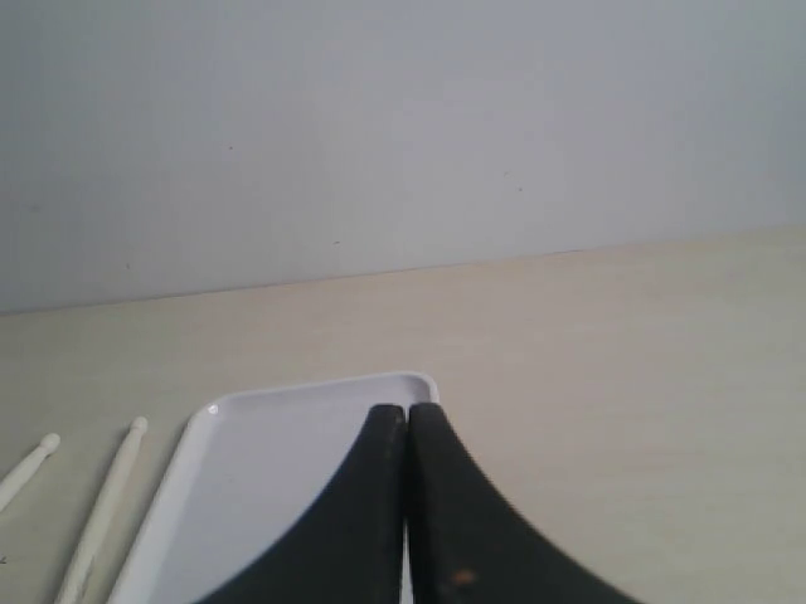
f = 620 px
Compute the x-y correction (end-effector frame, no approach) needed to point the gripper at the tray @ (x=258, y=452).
left: 0.101m, down: 0.201m
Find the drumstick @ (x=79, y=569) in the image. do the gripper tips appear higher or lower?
higher
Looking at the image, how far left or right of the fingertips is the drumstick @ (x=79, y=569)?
left: 0.189m
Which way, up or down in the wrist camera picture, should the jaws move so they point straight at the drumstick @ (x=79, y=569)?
down
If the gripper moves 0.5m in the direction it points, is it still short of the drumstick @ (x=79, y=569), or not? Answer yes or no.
no
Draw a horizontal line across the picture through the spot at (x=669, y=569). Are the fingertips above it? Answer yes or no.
yes
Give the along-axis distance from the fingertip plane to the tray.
0.275m
